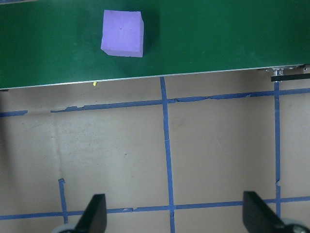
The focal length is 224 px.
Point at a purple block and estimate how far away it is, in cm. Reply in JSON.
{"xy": [122, 34], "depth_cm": 35.6}
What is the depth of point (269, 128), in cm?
48.6
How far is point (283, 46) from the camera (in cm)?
39.4
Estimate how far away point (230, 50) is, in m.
0.40
